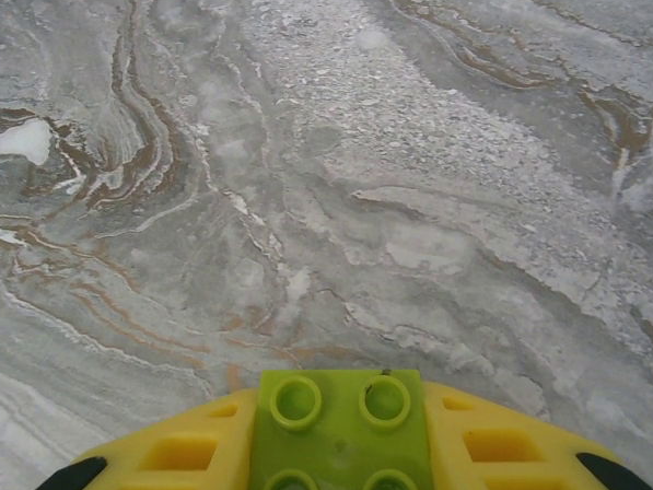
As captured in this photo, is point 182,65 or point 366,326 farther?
point 182,65

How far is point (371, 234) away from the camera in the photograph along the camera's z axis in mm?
121

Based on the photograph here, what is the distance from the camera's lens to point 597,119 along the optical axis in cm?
14.2

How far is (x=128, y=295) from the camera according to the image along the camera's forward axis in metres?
0.113

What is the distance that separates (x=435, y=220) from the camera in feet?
0.404

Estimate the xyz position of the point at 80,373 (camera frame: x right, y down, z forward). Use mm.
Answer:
(-59, 31, 103)

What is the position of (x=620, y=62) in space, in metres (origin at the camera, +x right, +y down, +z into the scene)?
(0.110, -0.068, 0.156)

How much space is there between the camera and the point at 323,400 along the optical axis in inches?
3.08

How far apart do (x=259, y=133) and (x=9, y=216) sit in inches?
3.07

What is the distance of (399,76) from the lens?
0.503 ft

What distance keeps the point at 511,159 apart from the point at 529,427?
0.091 metres

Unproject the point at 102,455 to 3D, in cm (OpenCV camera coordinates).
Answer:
(-3.4, 3.2, 6.4)

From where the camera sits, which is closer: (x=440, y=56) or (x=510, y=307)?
(x=510, y=307)

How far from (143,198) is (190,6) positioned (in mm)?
97

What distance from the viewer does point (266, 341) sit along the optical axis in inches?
4.19

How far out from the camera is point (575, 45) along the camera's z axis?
0.161 meters

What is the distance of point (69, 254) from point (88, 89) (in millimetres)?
68

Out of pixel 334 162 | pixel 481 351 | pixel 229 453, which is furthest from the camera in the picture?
pixel 334 162

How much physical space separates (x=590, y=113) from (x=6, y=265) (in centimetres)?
18.7

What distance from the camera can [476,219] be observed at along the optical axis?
12.3 cm

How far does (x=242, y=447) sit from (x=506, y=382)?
6.6 centimetres

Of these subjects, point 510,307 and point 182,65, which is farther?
point 182,65

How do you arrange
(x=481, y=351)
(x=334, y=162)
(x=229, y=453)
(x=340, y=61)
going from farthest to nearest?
(x=340, y=61)
(x=334, y=162)
(x=481, y=351)
(x=229, y=453)
